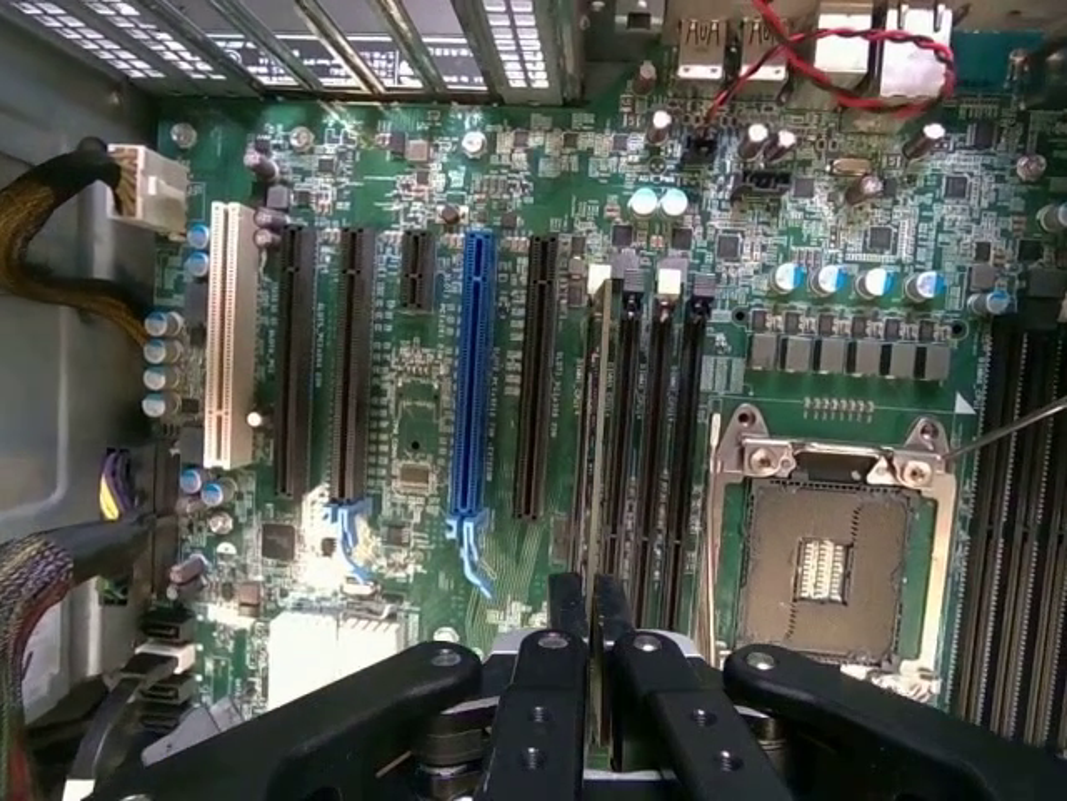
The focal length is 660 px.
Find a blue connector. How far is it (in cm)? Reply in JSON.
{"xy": [475, 369], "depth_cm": 20.4}
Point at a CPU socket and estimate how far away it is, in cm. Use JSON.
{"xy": [826, 553], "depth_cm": 20.8}
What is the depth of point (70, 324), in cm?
19.9
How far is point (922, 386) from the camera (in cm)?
20.2
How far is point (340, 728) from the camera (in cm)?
8.4
